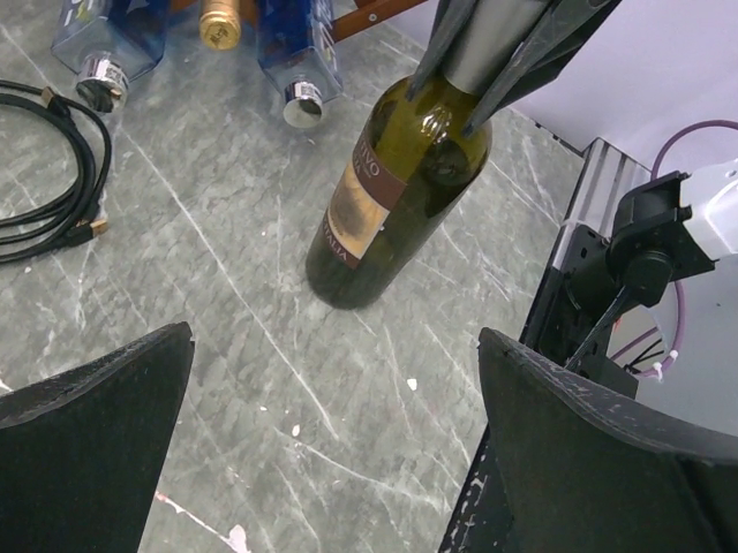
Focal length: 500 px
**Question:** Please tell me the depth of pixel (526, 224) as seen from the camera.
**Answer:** 565 mm.

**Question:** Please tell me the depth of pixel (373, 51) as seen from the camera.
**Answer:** 623 mm.

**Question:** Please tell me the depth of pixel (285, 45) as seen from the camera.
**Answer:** 424 mm.

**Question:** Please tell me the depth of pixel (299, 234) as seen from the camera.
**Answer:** 450 mm.

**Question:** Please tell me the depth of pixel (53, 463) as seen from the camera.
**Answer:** 80 mm.

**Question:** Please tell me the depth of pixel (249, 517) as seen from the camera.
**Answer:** 325 mm.

